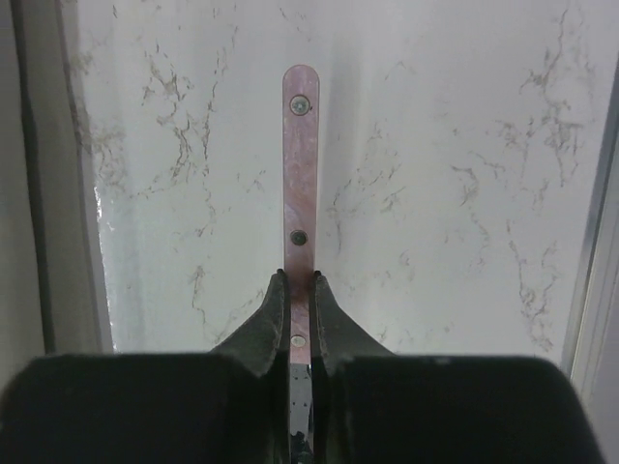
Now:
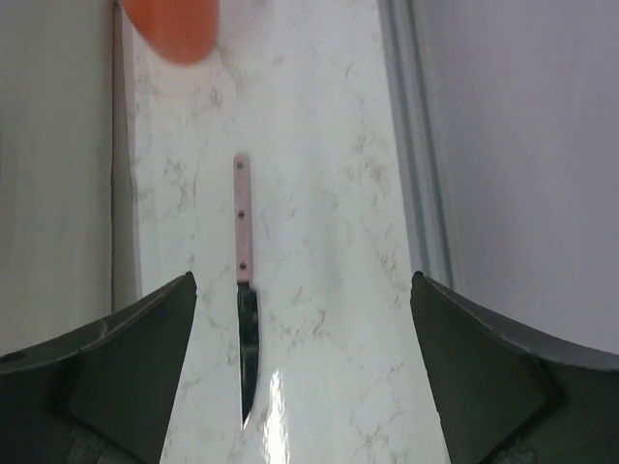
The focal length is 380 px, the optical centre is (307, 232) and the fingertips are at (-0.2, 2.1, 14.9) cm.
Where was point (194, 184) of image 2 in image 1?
[207, 125]
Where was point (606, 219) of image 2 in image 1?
out of view
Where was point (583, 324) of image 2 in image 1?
out of view
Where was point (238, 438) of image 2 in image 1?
out of view
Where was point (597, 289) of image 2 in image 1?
out of view
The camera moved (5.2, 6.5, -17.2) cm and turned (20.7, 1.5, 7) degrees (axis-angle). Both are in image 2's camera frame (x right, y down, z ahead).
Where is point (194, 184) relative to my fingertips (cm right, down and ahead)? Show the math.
Same point in image 1: (207, 125)
Lens distortion: small
With the camera's turn undone = (207, 125) rotated by (-20.7, -1.5, -7) degrees = (195, 278)
Disparity in y = 278 - 184 = 94 px
Pixels from centre = 278 - 232 = 46 px
Depth = (focal length × move down - pixels from centre × move ahead) / disparity = (380 × 6.5 - 46 × (-17.2)) / 94 = (2470 - (-791.2)) / 94 = 3261.2 / 94 = 34.7 cm
Right of the camera = (x - centre x) × depth / focal length = (194 - 307) × 34.7 / 380 = -10.3 cm
Down from the camera = (y - centre y) × depth / focal length = (184 - 232) × 34.7 / 380 = -4.4 cm
Offset = (right, down, depth) - fingertips = (-10.3, -4.4, 34.7) - (-0.2, 2.1, 14.9) = (-10.1, -6.5, 19.8) cm
Would closing now pinch that exact spot? no
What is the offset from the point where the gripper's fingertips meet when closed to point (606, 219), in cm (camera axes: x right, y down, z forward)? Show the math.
Same point in image 1: out of view, so can't triangulate
Estimated depth ≈ 23.5 cm
Right of the camera ≈ 18.8 cm
Down from the camera ≈ -0.8 cm
Offset = (right, down, depth) - fingertips = (18.8, -0.8, 23.5) - (-0.2, 2.1, 14.9) = (19.0, -2.9, 8.6) cm
Would closing now pinch that exact spot? no
